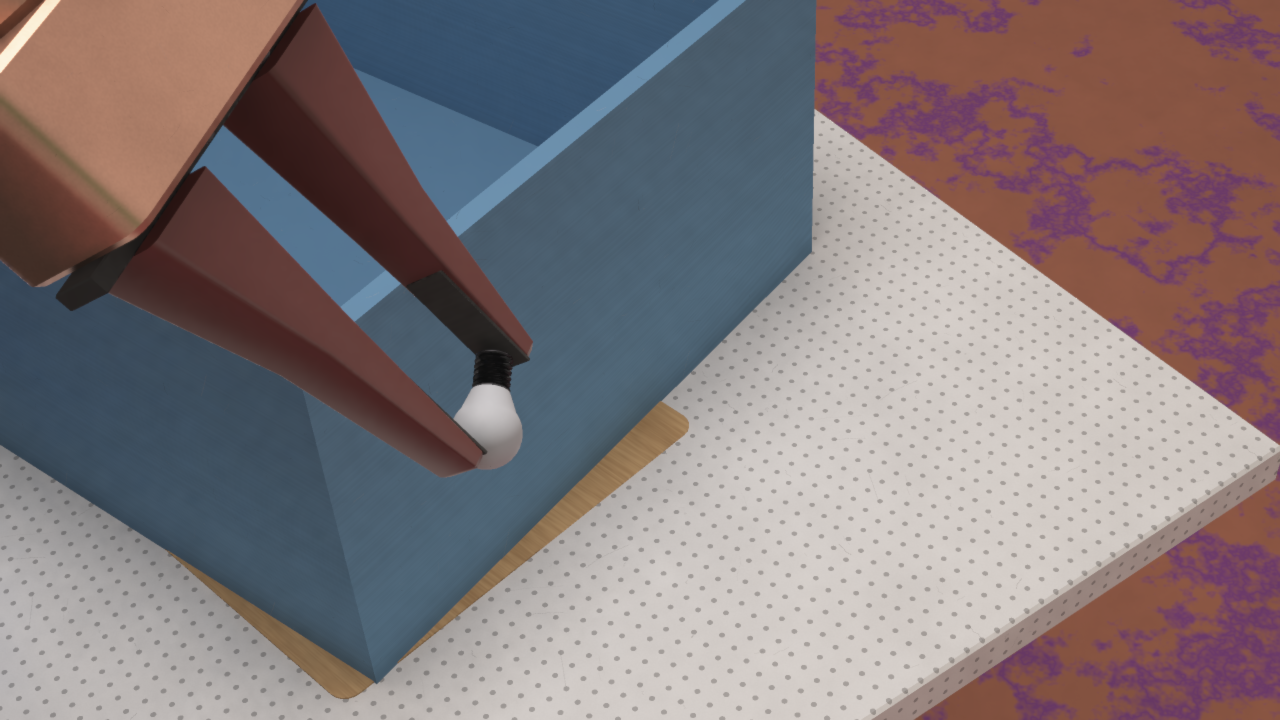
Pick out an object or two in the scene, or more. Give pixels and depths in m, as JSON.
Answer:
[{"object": "bulb", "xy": [492, 409], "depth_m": 0.538}]

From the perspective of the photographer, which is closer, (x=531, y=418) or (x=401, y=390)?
(x=401, y=390)

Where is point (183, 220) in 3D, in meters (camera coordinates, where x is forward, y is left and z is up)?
(0.462, 0.116, 0.035)

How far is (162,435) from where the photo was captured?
2.921 feet

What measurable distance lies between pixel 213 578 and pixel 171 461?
89 mm

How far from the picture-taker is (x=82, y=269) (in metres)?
0.457

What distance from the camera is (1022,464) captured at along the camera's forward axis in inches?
39.18

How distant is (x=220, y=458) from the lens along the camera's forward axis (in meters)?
0.863

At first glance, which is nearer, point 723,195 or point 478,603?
point 478,603

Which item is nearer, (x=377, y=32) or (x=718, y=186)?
(x=718, y=186)

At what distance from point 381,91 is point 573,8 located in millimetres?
215

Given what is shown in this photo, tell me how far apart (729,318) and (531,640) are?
250mm

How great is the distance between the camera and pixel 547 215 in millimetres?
869

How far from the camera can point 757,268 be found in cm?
108.0

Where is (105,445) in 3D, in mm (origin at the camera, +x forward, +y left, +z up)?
(945, 278, -45)

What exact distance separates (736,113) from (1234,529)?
4.232ft

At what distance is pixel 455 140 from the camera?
1232 millimetres

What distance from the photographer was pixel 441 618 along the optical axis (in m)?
0.937
